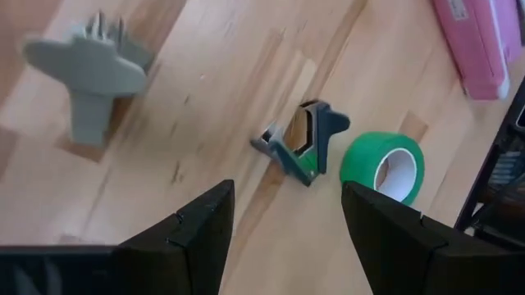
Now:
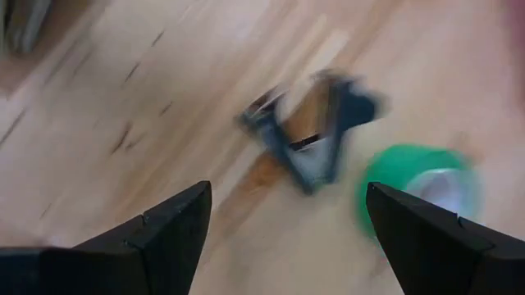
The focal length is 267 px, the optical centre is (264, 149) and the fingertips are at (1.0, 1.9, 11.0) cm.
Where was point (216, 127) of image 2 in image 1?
[236, 151]
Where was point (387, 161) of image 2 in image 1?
[358, 149]
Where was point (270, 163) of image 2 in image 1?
[277, 168]
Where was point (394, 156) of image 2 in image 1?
[362, 143]
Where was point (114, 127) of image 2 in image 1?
[168, 166]
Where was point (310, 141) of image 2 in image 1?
[304, 148]
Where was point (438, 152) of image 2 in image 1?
[391, 138]
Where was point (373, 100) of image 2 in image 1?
[344, 116]
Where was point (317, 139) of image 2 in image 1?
[308, 147]
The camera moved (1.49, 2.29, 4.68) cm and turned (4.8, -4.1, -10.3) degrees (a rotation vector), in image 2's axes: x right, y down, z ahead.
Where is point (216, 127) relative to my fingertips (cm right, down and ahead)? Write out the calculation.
Same point in image 1: (236, 151)
Lens distortion: small
Without the rotation = (236, 151) rotated by (-4.8, 4.1, 10.3) degrees = (253, 170)
Parallax in y = 170 − 127 = 43 px
Pixels from centre = 170 − 149 = 21 px
Depth = (focal length × move down − pixels from centre × move ahead) / parallax = (267 × 2.29 − 21 × 4.68) / 43 = (611.43 − 98.28) / 43 = 513.15 / 43 = 11.9 cm
Right of the camera = (x − centre x) × depth / focal length = (216 − 264) × 11.9 / 267 = -2.1 cm
Down from the camera = (y − centre y) × depth / focal length = (127 − 149) × 11.9 / 267 = -1.0 cm
Offset = (right, down, depth) − fingertips = (-2.1, -1.0, 11.9) − (1.0, 1.9, 11.0) = (-3.1, -2.9, 0.9) cm
Between the fingers? no
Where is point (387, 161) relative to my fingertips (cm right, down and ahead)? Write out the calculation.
Same point in image 1: (358, 149)
Lens distortion: small
Without the rotation = (358, 149) rotated by (-4.8, 4.1, 10.3) degrees = (377, 191)
Parallax in y = 191 − 161 = 30 px
Pixels from centre = 191 − 149 = 42 px
Depth = (focal length × move down − pixels from centre × move ahead) / parallax = (267 × 2.29 − 42 × 4.68) / 30 = (611.43 − 196.56) / 30 = 414.87 / 30 = 13.8 cm
Right of the camera = (x − centre x) × depth / focal length = (387 − 264) × 13.8 / 267 = 6.4 cm
Down from the camera = (y − centre y) × depth / focal length = (161 − 149) × 13.8 / 267 = 0.6 cm
Offset = (right, down, depth) − fingertips = (6.4, 0.6, 13.8) − (1.0, 1.9, 11.0) = (5.4, -1.3, 2.8) cm
Between the fingers? no
